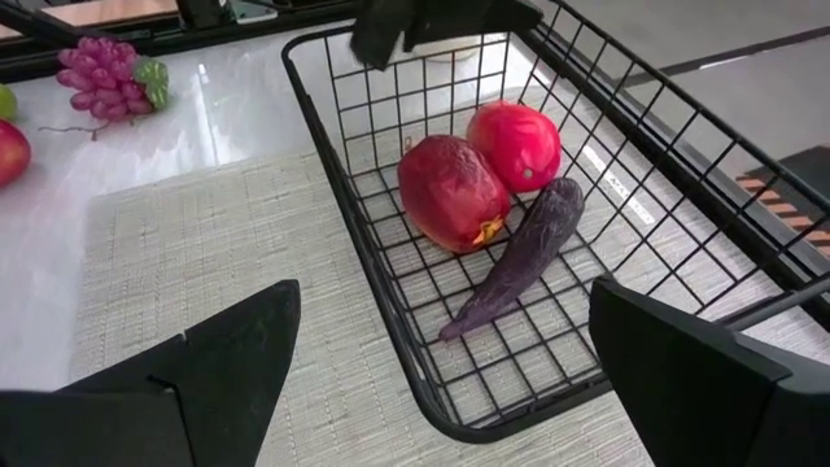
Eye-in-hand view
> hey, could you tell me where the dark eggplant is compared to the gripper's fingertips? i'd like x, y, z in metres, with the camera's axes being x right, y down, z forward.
(0.065, -0.001, 0.189)
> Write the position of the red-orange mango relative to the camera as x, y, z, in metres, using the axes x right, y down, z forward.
(0.027, -0.027, 0.292)
